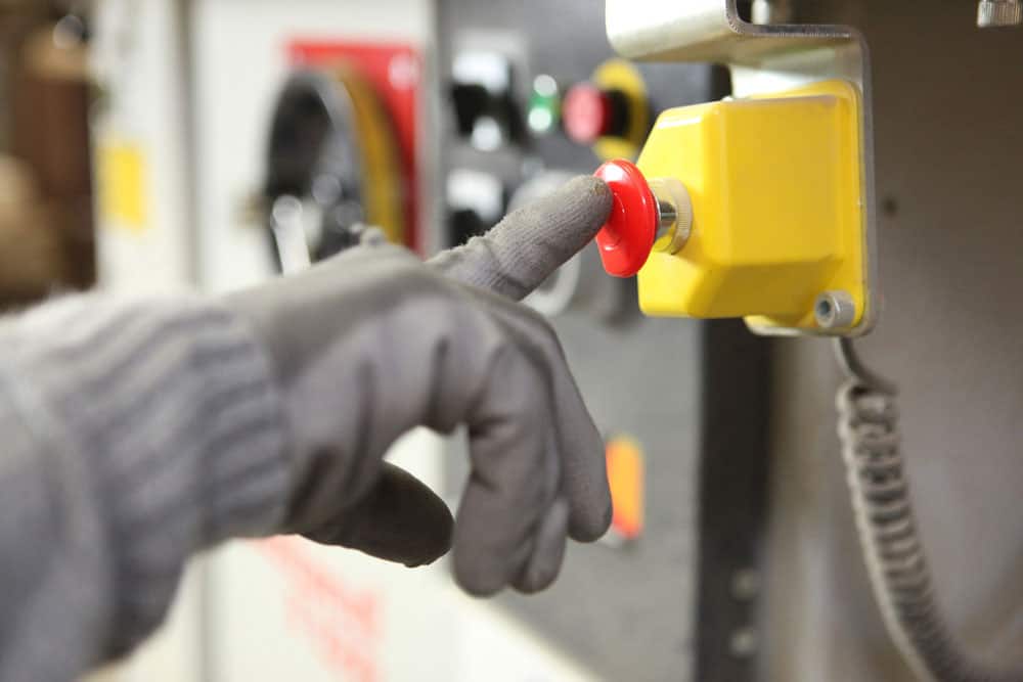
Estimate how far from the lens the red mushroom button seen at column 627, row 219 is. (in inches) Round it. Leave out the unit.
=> 22
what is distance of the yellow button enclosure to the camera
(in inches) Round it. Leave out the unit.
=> 22
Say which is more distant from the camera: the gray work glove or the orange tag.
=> orange tag
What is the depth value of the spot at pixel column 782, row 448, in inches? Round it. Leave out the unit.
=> 30
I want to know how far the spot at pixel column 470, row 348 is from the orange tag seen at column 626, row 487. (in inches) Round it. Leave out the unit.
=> 13
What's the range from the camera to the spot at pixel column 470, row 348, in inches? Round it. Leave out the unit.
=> 20
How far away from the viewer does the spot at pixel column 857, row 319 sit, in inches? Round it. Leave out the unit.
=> 23
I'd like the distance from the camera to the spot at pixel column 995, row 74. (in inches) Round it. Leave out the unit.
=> 26
